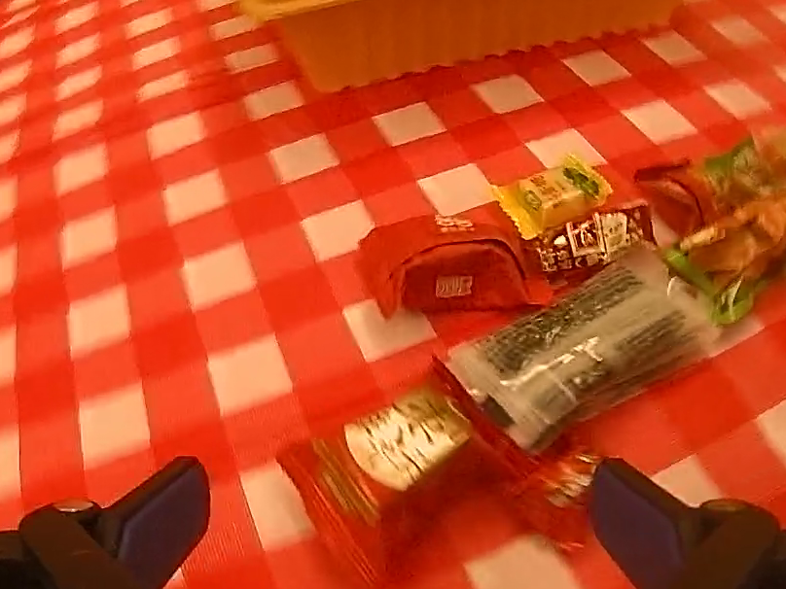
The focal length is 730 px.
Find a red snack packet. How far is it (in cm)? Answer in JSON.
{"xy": [419, 262], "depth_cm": 25.5}
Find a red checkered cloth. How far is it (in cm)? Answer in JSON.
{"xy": [84, 262], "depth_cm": 31.0}
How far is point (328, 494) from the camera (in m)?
0.200
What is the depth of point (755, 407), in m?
0.227
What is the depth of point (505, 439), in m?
0.215
